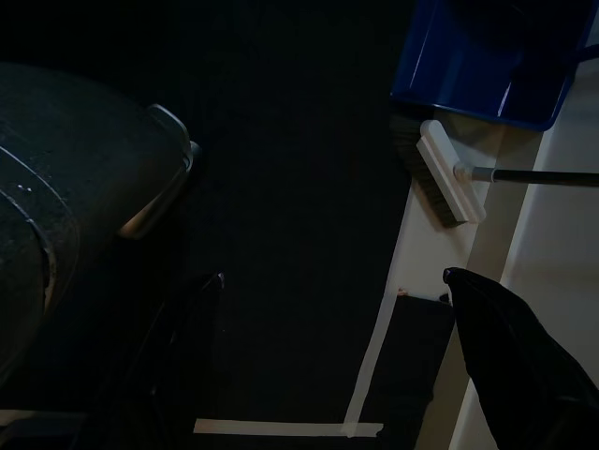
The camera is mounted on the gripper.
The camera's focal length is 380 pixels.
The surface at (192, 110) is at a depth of 528 millimeters.
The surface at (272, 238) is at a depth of 597 millimeters.
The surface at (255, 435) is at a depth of 655 millimeters.
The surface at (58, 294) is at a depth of 120 millimeters.
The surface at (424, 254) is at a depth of 665 millimeters.
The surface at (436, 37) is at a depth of 582 millimeters.
